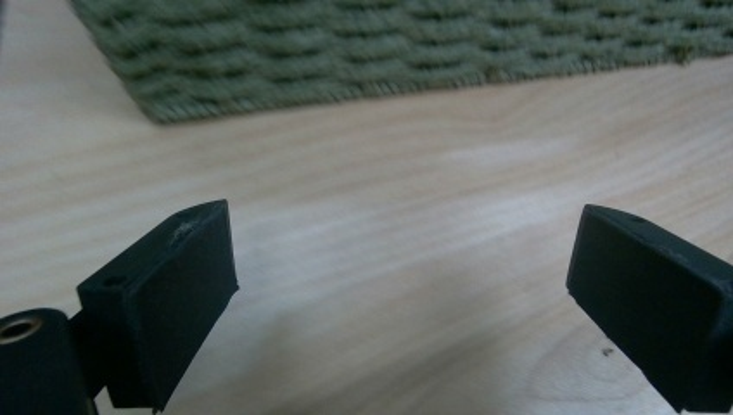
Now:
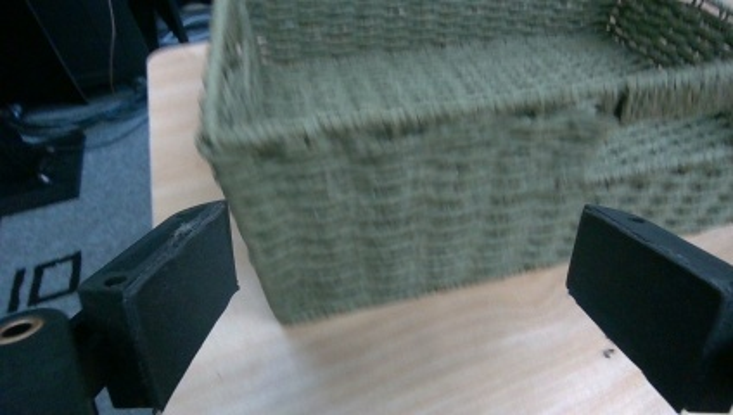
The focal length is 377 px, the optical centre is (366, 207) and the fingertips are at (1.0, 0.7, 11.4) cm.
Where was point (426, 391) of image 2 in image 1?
[329, 205]
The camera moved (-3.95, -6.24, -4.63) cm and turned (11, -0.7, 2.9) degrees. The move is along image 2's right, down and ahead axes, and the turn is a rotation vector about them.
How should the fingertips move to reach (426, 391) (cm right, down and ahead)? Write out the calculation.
In image 1: (329, 205)
Lens distortion: small
Without the rotation = (329, 205) rotated by (-11, 0.7, -2.9) degrees = (335, 280)
Shift in y = 280 - 391 = -111 px
Pixels from centre = 280 - 207 = 73 px
Depth = (focal length × move down - pixels from centre × move ahead) / shift = (377 × (-6.24) - 73 × (-4.63)) / (-111) = (-2352.48 - (-337.99)) / (-111) = -2014.49 / (-111) = 18.1 cm
Right of the camera = (x - centre x) × depth / focal length = (426 - 366) × 18.1 / 377 = 2.9 cm
Down from the camera = (y - centre y) × depth / focal length = (391 - 207) × 18.1 / 377 = 8.8 cm
From the fingertips = (right, down, depth) - fingertips = (2.9, 8.8, 18.1) - (1.0, 0.7, 11.4) = (1.9, 8.1, 6.7) cm
Between the fingers? no
